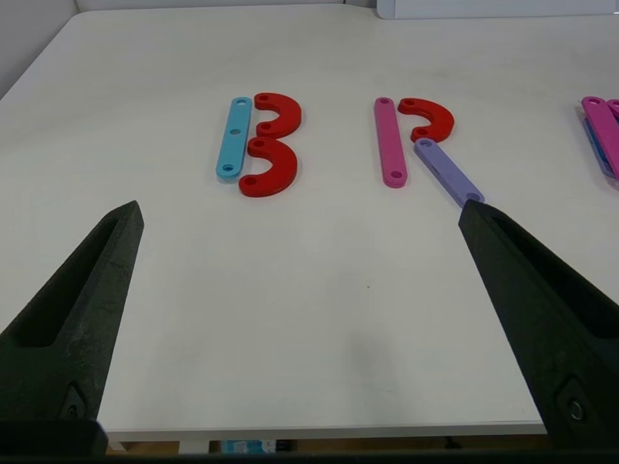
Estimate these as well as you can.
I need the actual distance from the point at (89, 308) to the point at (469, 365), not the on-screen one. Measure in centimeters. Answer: 21.0 centimeters
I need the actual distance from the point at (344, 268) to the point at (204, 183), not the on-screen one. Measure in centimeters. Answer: 13.6 centimeters
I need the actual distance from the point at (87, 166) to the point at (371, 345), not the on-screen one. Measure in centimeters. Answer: 27.6 centimeters
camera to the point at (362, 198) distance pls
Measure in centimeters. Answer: 32.4 centimeters
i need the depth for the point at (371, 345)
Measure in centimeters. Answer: 24.0 centimeters
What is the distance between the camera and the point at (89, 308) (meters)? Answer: 0.080 meters
